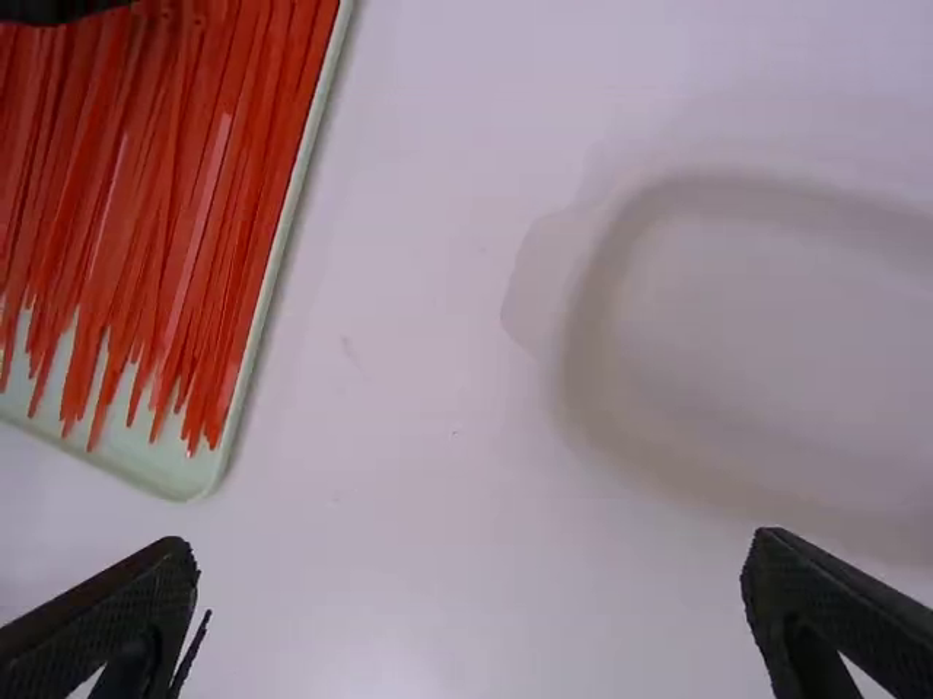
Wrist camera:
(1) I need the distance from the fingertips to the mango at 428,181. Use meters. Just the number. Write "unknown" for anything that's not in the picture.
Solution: unknown
(2) fingertips to the shallow white dish at 757,335 under 0.4 m? Yes or no? Write "unknown" for anything that's not in the picture.
Solution: yes
